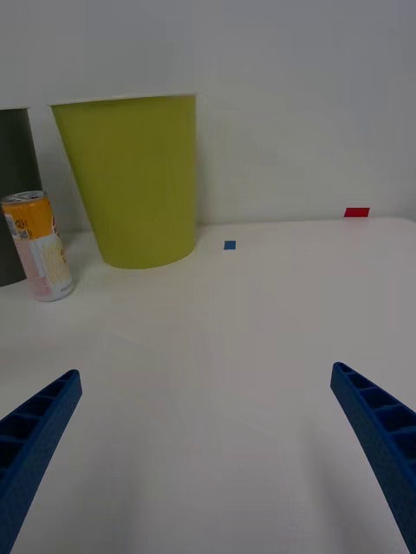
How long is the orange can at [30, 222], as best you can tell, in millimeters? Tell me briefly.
A ruler laid along the orange can at [30, 222] would read about 139 mm.
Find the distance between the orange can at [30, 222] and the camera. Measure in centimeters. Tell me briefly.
The depth of the orange can at [30, 222] is 39.4 cm.
